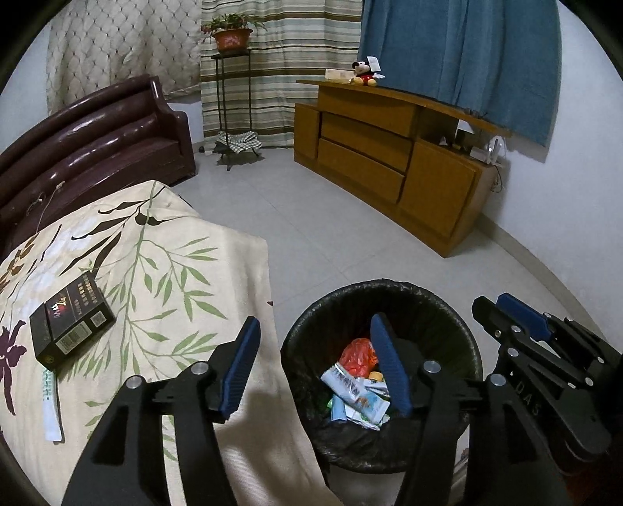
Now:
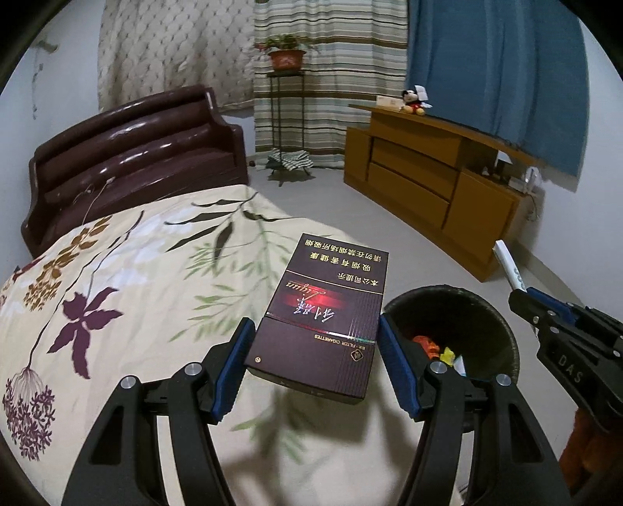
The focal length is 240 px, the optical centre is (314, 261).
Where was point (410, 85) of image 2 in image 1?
[363, 56]
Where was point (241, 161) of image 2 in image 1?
[186, 149]
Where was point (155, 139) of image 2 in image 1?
[102, 136]
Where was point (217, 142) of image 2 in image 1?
[163, 132]
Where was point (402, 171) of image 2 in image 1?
[353, 145]
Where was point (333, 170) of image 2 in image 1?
[284, 149]
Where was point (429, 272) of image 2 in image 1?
[385, 250]
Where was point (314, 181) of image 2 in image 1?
[263, 162]
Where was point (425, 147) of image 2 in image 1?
[376, 119]
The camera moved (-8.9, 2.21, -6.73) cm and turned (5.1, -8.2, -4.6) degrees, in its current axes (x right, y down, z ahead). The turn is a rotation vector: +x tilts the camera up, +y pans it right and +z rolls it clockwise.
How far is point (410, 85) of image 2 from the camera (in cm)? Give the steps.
Same point in image 1: (363, 56)
Lens distortion: too large to triangulate
Depth by eye ≈ 139.1 cm
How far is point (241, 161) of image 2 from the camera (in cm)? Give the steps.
Same point in image 1: (186, 149)
Lens distortion: too large to triangulate
Depth by eye ≈ 170.5 cm
